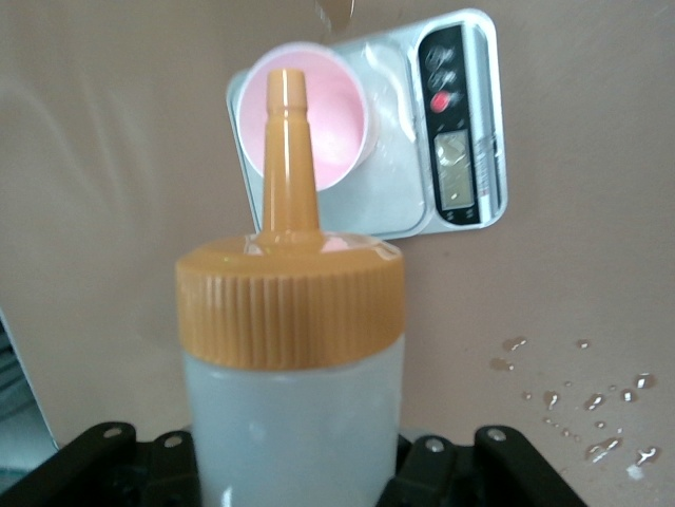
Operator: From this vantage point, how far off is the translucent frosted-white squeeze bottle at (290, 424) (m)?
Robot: I'd estimate 0.078 m.
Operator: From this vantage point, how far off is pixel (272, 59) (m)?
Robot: I'd estimate 0.215 m.
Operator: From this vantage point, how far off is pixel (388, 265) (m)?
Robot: I'd estimate 0.293 m.
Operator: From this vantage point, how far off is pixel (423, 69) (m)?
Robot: I'd estimate 0.286 m.
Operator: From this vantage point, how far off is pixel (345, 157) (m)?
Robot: I'd estimate 0.302 m.
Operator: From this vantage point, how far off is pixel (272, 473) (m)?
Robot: I'd estimate 0.079 m.
